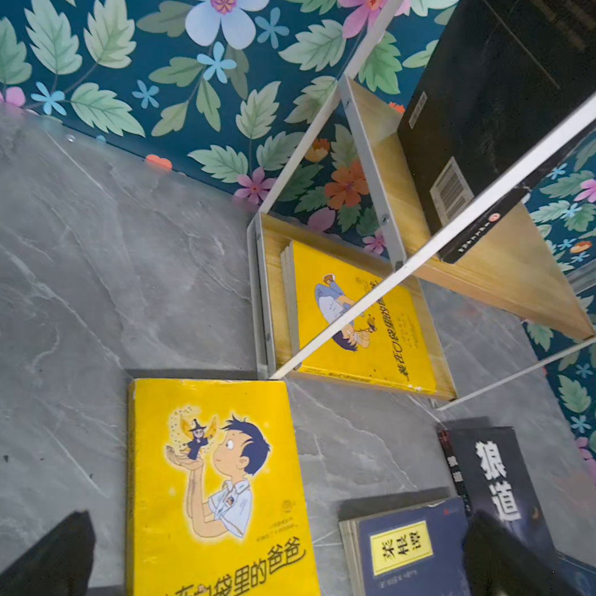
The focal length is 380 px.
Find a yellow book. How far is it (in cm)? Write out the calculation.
Position in the image: (221, 569)
Opposite edges: (130, 515), (307, 515)
Apparent size = 307 - 130 = 177 px
True size ~ 14.5 cm
Distance = focal length * true size / apparent size = 380 * 14.5 / 177 = 31.1 cm
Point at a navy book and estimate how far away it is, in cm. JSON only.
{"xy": [402, 547], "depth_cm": 37.3}
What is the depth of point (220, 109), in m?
0.443
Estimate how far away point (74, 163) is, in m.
0.397
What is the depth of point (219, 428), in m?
0.331
